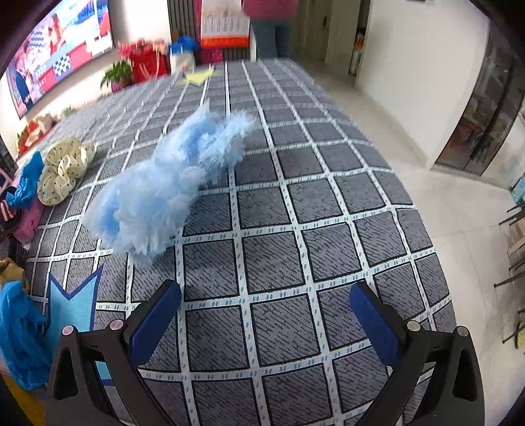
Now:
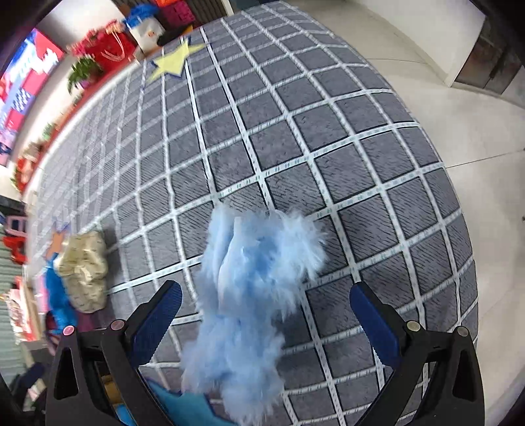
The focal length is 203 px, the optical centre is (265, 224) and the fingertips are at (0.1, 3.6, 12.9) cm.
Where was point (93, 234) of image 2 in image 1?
[90, 145]
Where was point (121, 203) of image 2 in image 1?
[123, 136]
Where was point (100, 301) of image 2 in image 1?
[61, 197]
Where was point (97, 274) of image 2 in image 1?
[74, 173]
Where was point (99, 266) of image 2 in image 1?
[79, 169]
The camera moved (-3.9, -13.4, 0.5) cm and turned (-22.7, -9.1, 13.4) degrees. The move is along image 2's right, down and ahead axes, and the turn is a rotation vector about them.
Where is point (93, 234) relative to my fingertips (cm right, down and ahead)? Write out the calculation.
Same point in image 1: (90, 145)
Lens distortion: too large to triangulate
Depth ≈ 18.6 cm
Right of the camera ≈ -21.6 cm
Down from the camera ≈ 1.3 cm
From the fingertips = (right, down, depth) - fingertips = (-21.6, 1.3, 18.6) - (0.1, 3.6, 12.9) = (-21.7, -2.3, 5.7) cm
Would the fingertips close on that exact spot? no
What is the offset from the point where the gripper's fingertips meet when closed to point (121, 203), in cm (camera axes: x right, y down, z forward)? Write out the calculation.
Same point in image 1: (123, 136)
Lens distortion: too large to triangulate
Depth ≈ 18.7 cm
Right of the camera ≈ -16.2 cm
Down from the camera ≈ -2.3 cm
From the fingertips = (right, down, depth) - fingertips = (-16.2, -2.3, 18.7) - (0.1, 3.6, 12.9) = (-16.3, -5.9, 5.8) cm
Would the fingertips close on that exact spot? no
